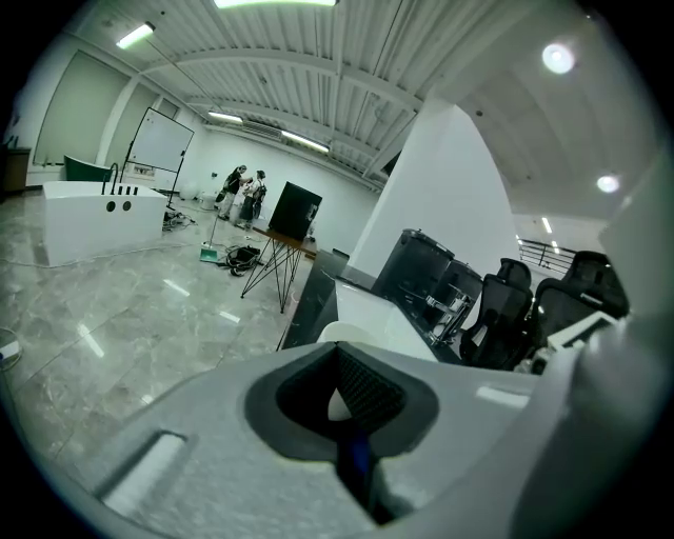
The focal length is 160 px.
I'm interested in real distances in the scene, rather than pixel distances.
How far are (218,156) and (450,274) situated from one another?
6.093 metres

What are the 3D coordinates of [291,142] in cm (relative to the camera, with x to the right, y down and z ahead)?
(-129.7, -356.2, 376.8)

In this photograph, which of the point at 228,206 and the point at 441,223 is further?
the point at 228,206

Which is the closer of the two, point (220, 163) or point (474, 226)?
point (474, 226)

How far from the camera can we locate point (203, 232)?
2418mm

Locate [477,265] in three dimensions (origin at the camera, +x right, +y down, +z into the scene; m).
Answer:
(1.977, -0.018, 1.804)

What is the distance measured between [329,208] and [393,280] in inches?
134.35

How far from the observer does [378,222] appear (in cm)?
125.0

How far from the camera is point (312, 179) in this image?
13.484ft

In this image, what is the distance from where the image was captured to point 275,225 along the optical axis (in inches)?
59.49

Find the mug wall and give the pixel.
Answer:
(335,404)

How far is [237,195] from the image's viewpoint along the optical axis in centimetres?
364.8

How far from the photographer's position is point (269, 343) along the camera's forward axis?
1.192 metres

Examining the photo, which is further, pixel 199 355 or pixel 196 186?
pixel 196 186

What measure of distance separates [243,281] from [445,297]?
251.6 cm

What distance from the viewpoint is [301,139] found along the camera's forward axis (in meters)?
3.085

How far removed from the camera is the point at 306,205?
1.501 meters

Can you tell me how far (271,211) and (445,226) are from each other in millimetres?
4176
